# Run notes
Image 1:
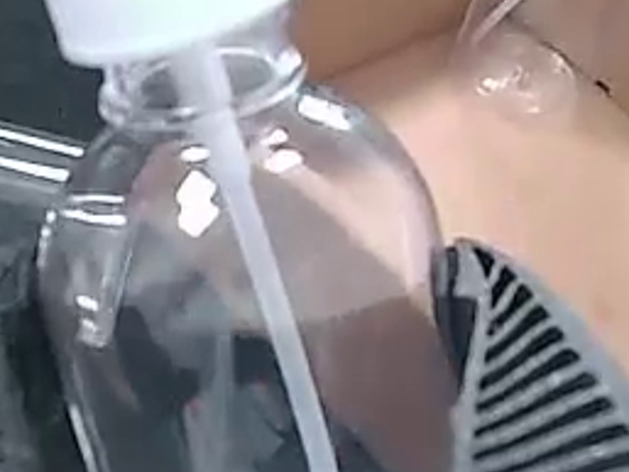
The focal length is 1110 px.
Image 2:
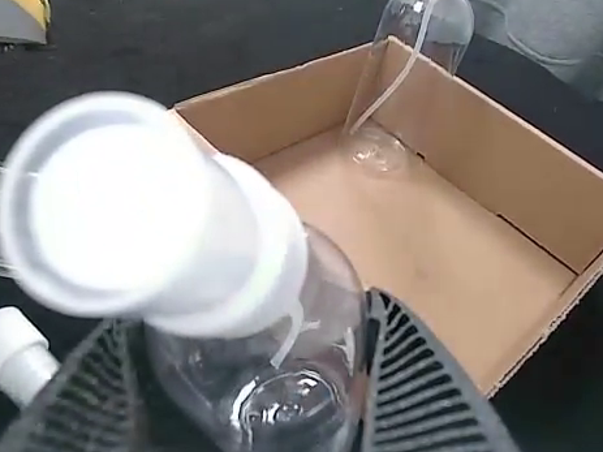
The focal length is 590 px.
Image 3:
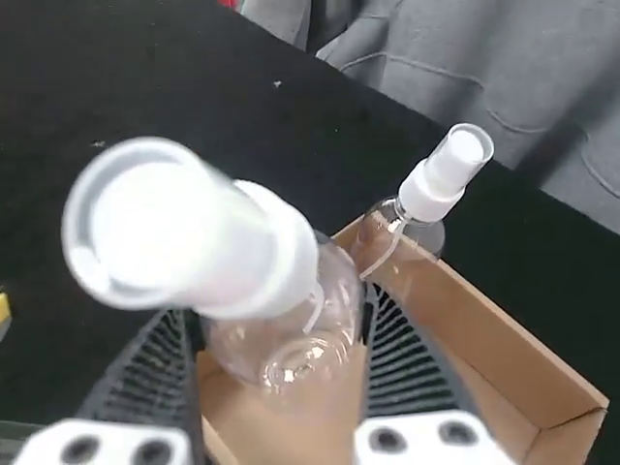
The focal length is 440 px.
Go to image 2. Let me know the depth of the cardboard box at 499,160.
roughly 30.6 cm
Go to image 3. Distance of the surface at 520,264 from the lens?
roughly 32.1 cm
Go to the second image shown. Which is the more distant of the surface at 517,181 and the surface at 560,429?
the surface at 517,181
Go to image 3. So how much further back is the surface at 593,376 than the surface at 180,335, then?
roughly 17.4 cm
